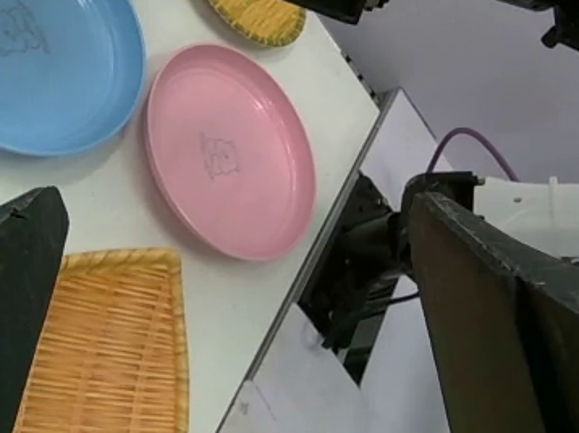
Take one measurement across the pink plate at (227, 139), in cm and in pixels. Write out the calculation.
Physical span ≈ 20.2 cm
Edge pixels: (179, 52), (281, 256)
Span in pixels = √((281 − 179)² + (256 − 52)²) = 228 px
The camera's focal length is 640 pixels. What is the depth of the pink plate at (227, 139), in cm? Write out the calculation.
Distance = focal length × physical span / span in pixels = 640 × 20.2 / 228 = 56.7 cm
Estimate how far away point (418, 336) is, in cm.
71.8
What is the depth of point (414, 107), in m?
0.87
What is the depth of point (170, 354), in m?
0.43
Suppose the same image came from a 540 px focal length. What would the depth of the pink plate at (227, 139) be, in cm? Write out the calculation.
Distance = focal length × physical span / span in pixels = 540 × 20.2 / 228 = 47.8 cm
